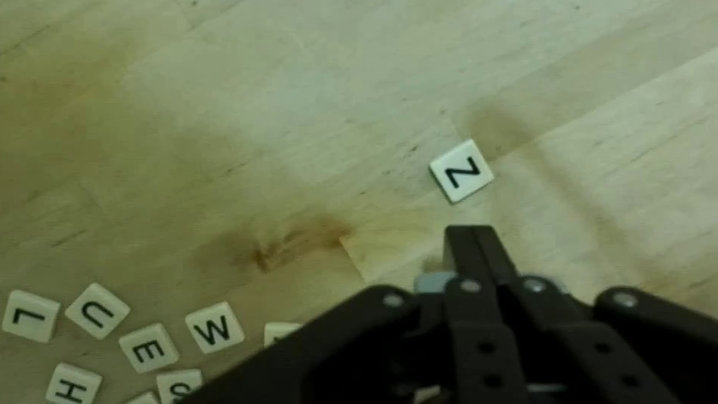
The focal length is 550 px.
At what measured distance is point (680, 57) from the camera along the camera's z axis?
0.200 meters

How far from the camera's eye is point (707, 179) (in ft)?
0.709

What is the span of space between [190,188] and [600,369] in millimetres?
163

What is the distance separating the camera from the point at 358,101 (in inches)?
7.95

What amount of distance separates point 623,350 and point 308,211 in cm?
13.9

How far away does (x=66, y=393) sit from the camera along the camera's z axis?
236 millimetres

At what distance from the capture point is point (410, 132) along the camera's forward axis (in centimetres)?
20.6

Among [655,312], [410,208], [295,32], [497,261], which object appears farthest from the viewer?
[410,208]

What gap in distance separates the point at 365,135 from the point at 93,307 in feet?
0.423

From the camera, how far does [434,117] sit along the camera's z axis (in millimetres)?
205

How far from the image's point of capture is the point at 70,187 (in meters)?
0.210

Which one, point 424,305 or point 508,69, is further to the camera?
point 508,69

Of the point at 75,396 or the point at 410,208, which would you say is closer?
the point at 410,208

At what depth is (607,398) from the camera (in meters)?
0.084

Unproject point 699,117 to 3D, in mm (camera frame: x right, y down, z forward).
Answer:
(129, -32, 208)

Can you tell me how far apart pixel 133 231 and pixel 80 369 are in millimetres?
70

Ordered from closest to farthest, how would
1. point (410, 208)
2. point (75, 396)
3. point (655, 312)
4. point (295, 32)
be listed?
point (655, 312) → point (295, 32) → point (410, 208) → point (75, 396)

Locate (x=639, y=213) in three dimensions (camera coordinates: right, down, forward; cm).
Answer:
(11.3, 0.5, 22.0)

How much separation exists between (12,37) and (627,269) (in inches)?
9.77

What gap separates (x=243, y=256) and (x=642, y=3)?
17.4 centimetres

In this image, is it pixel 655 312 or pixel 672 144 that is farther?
pixel 672 144

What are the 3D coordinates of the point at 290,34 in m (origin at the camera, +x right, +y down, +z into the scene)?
(-0.024, -0.058, 0.193)

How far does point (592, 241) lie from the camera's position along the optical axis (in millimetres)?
224
